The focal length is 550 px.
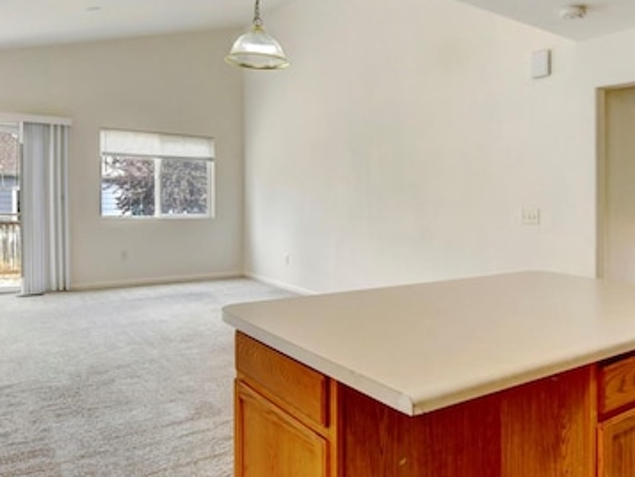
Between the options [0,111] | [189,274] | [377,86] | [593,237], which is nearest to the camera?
[593,237]

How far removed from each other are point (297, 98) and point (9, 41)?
3166 mm

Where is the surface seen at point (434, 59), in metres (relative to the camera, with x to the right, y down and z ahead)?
(1.05, -1.60, 4.78)

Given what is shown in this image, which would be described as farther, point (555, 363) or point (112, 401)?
point (112, 401)

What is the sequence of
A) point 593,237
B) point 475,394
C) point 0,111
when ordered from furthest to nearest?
1. point 0,111
2. point 593,237
3. point 475,394

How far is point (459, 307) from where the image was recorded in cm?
182

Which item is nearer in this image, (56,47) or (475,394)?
(475,394)

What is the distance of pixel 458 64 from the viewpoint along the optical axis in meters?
4.49

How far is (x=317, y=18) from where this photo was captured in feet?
21.7

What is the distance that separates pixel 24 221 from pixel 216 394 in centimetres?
469

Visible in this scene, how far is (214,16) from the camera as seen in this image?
6974 millimetres

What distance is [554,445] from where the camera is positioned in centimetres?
152

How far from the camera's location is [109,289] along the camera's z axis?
754 centimetres

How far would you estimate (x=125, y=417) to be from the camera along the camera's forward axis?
10.7ft

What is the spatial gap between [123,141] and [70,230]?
133 cm

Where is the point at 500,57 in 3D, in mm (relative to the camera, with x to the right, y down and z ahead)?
(1399, -1377, 4028)

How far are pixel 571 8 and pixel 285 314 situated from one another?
7.39 feet

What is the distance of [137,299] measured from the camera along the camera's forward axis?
268 inches

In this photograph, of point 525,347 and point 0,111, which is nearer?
point 525,347

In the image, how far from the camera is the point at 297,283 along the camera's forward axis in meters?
7.20

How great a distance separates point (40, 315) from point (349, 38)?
14.2ft

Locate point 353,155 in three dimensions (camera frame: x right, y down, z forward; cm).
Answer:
(41, -91, 602)

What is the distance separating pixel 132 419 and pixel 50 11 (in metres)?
3.97
